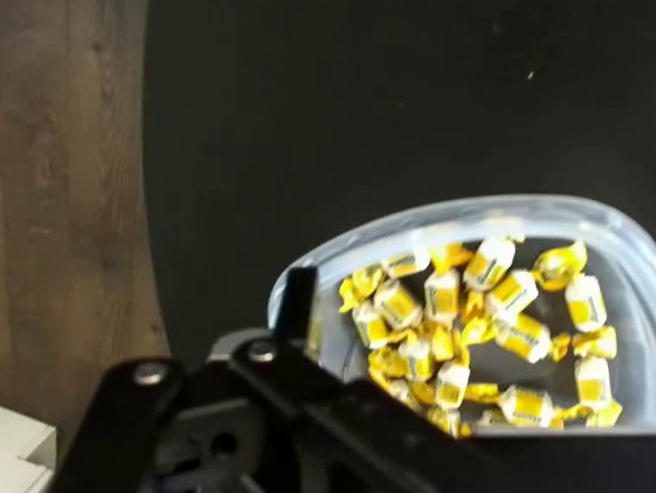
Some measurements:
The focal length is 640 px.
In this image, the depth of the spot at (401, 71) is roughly 27 cm.
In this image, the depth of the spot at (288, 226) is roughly 32 cm.
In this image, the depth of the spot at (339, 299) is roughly 31 cm.
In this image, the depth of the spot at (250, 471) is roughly 12 cm.
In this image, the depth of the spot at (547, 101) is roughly 25 cm.
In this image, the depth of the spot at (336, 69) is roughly 28 cm.
